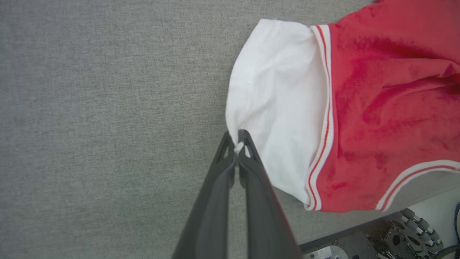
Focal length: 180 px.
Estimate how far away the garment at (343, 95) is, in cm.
17.0
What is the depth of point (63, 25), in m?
0.13
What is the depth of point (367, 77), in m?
0.15
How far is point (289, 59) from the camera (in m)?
0.15
